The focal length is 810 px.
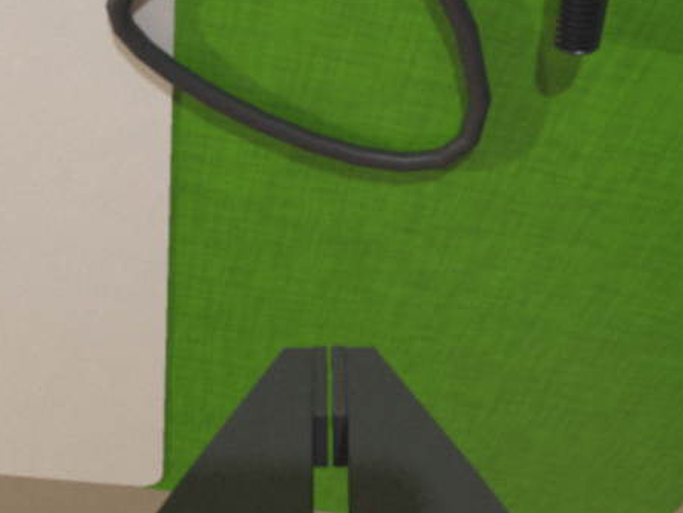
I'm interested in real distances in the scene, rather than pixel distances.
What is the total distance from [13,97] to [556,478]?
0.269 m

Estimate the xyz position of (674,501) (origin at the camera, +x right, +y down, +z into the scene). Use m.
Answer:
(0.151, 0.111, 0.370)

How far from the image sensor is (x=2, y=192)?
249 mm

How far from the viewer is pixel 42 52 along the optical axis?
0.218 m

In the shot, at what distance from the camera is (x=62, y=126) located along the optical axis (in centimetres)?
23.3

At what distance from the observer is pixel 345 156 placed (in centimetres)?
23.4

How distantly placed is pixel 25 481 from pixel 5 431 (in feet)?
5.493

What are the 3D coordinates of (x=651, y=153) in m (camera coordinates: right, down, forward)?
(0.093, -0.031, 0.243)

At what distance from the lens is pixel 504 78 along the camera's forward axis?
0.741 ft

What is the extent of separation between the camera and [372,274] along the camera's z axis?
0.275 meters

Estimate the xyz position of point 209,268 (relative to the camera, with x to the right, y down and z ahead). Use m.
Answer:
(-0.045, 0.004, 0.273)

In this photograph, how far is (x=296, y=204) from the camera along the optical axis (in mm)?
255

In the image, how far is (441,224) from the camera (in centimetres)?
26.1

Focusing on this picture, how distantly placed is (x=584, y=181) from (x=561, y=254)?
30 millimetres

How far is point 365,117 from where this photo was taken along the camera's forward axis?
23.4 centimetres
